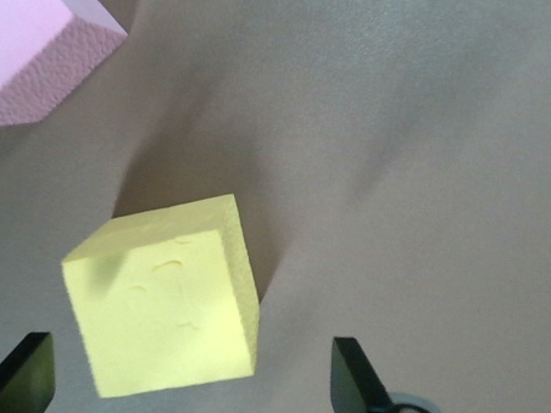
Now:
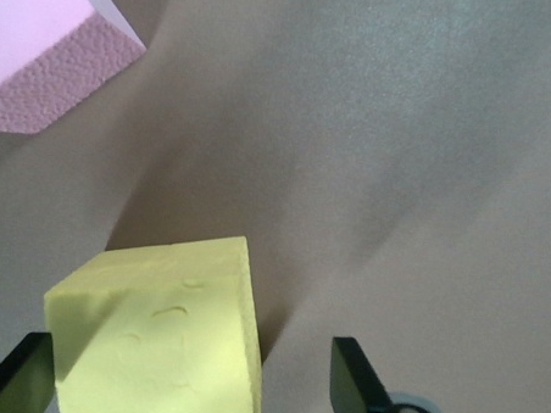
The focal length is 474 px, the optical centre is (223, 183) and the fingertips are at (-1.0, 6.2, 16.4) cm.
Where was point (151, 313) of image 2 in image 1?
[152, 268]
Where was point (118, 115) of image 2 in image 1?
[110, 97]
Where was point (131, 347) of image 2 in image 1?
[139, 297]
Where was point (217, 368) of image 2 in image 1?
[212, 308]
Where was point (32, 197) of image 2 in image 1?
[43, 178]
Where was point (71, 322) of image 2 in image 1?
[87, 281]
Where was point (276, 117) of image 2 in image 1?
[251, 85]
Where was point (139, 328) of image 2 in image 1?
[144, 281]
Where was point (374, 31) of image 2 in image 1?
out of view
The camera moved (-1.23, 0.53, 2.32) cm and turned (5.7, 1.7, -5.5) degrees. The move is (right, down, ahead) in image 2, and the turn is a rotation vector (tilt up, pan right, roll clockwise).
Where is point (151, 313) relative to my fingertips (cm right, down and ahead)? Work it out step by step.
Match in image 1: (152, 268)
Lens distortion: small
Without the rotation = (152, 268) rotated by (-5.7, -1.7, 5.5) degrees = (125, 310)
Shift in x = 125 - 151 = -26 px
Pixels from centre = 125 - 223 = -98 px
Depth = (focal length * move right - pixels from centre * move ahead) / shift = (474 * (-1.23) - (-98) * 2.32) / (-26) = (-583.02 - (-227.36)) / (-26) = -355.66 / (-26) = 13.7 cm
Right of the camera = (x - centre x) * depth / focal length = (151 - 223) * 13.7 / 474 = -2.1 cm
Down from the camera = (y - centre y) * depth / focal length = (313 - 183) * 13.7 / 474 = 3.8 cm
From the fingertips = (right, down, depth) - fingertips = (-2.1, 3.8, 13.7) - (-1.0, 6.2, 16.4) = (-1.1, -2.4, -2.7) cm
Between the fingers? no
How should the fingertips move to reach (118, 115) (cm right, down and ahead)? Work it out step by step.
Match in image 1: (110, 97)
Lens distortion: small
Without the rotation = (110, 97) rotated by (-5.7, -1.7, 5.5) degrees = (103, 134)
Shift in y = 134 - 115 = 19 px
Pixels from centre = 134 - 183 = -49 px
Depth = (focal length * move down - pixels from centre * move ahead) / shift = (474 * 0.53 - (-49) * 2.32) / 19 = (251.22 - (-113.68)) / 19 = 364.9 / 19 = 19.2 cm
Right of the camera = (x - centre x) * depth / focal length = (118 - 223) * 19.2 / 474 = -4.3 cm
Down from the camera = (y - centre y) * depth / focal length = (115 - 183) * 19.2 / 474 = -2.8 cm
From the fingertips = (right, down, depth) - fingertips = (-4.3, -2.8, 19.2) - (-1.0, 6.2, 16.4) = (-3.3, -9.0, 2.8) cm
Between the fingers? no
